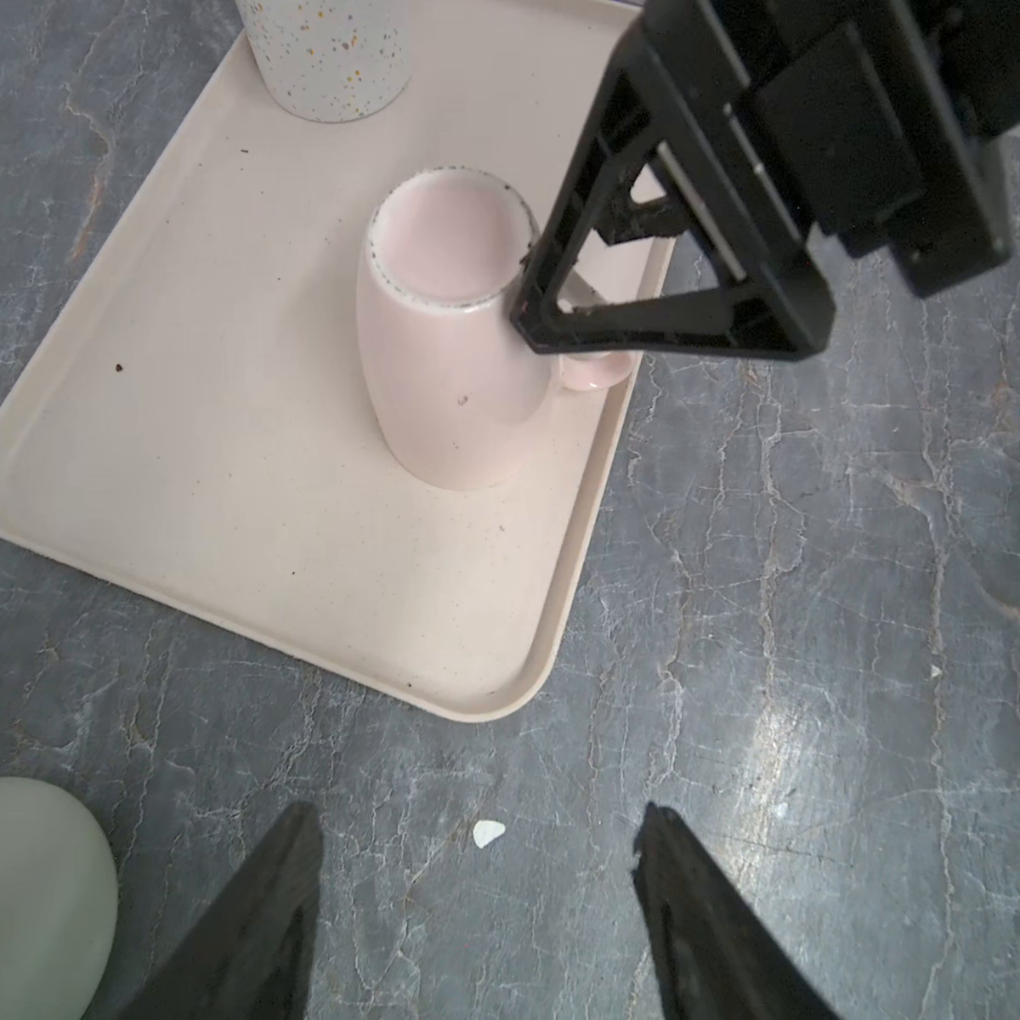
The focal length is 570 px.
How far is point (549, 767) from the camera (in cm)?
22.8
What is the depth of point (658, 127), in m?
0.099
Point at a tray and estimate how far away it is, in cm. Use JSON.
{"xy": [186, 461], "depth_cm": 26.3}
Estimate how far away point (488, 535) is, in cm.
25.3
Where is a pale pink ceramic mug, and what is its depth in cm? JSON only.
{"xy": [463, 391], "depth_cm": 19.7}
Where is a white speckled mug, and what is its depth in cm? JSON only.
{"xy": [333, 48], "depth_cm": 28.7}
